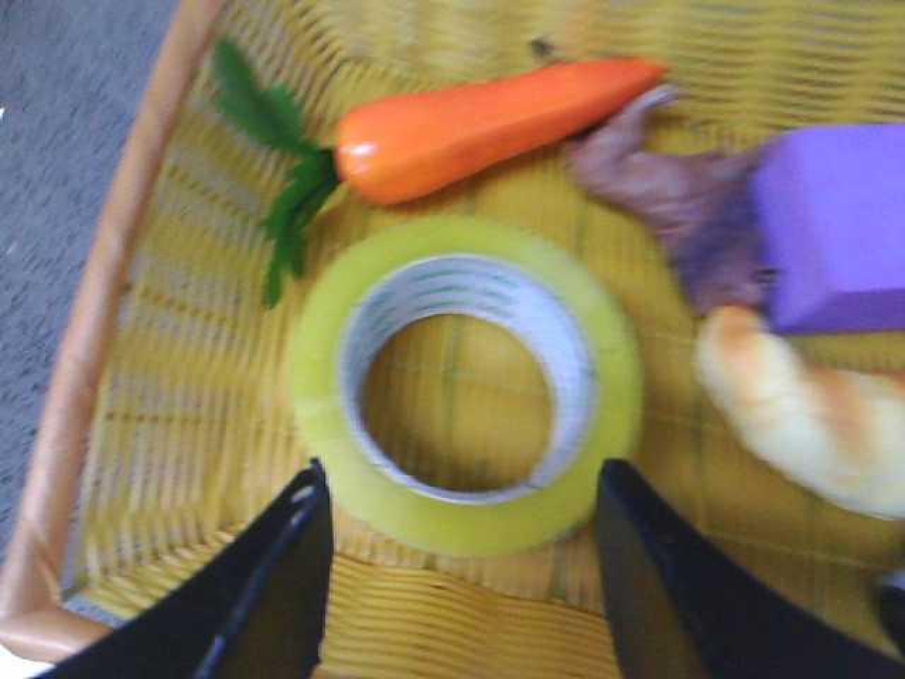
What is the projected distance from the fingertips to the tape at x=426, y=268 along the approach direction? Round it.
About 13 centimeters, forward only.
